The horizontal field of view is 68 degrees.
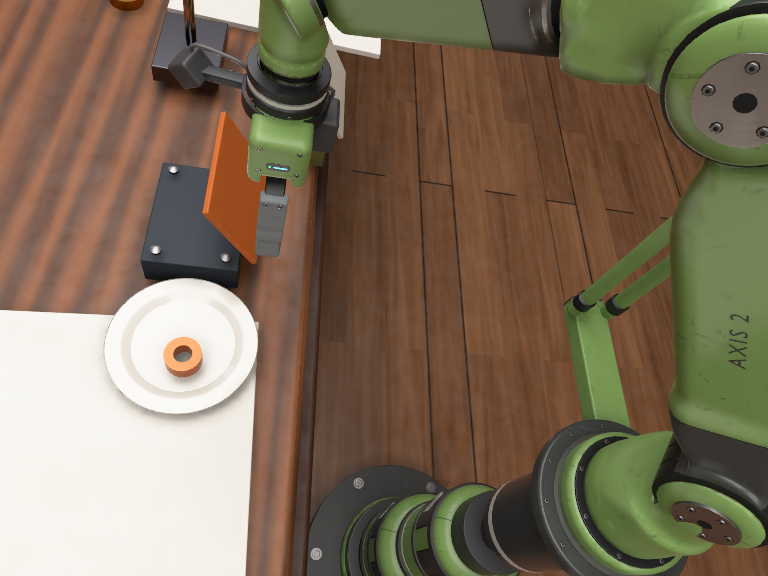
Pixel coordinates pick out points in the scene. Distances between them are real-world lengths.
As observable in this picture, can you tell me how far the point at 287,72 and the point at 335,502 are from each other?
1.162 metres

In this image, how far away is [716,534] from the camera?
42.1 centimetres

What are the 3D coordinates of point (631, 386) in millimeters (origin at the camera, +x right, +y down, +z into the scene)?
(772, 307, 1761)

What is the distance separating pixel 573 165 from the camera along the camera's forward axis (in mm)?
2176

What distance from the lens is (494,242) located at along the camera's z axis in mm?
1904

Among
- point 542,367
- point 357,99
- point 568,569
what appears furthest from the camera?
point 357,99

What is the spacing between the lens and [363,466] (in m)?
1.454

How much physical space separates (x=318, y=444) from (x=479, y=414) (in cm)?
46.4

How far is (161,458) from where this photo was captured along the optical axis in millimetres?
640

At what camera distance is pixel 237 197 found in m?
0.695

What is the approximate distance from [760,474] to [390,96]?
6.394ft

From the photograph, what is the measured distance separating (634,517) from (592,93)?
230.4cm

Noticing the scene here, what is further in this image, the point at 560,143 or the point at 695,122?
the point at 560,143

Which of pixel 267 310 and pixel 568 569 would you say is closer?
pixel 568 569

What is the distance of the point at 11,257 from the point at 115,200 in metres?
0.148

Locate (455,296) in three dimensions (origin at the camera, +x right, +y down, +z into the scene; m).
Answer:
(0.224, 0.027, 1.765)

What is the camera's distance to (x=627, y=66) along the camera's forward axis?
259mm

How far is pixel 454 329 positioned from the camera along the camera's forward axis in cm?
170.8

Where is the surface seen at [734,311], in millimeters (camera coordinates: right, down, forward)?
(191, 13, 308)

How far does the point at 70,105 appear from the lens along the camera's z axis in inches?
33.48

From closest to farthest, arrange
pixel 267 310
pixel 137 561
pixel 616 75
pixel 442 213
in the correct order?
pixel 616 75, pixel 137 561, pixel 267 310, pixel 442 213

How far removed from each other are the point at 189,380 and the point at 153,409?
0.172ft

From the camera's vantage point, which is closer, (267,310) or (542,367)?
(267,310)
